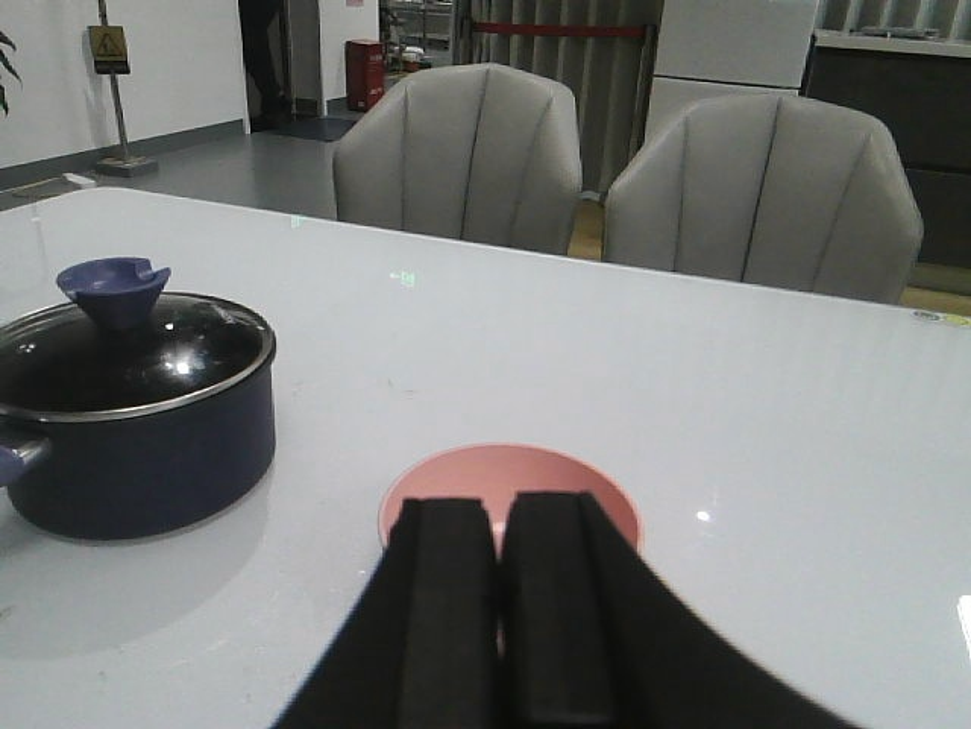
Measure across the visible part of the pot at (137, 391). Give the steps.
Physical span: about 16.7 cm
Edges: (138, 258), (138, 536)
Span in pixels = 536 - 258 = 278 px
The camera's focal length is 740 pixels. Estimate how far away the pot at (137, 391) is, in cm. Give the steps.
Distance = focal length * physical span / span in pixels = 740 * 16.7 / 278 = 44.5 cm
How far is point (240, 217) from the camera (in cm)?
104.9
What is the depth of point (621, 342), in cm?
72.0
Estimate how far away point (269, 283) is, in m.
0.830
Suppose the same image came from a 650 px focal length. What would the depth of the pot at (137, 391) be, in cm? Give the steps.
Distance = focal length * physical span / span in pixels = 650 * 16.7 / 278 = 39.0 cm
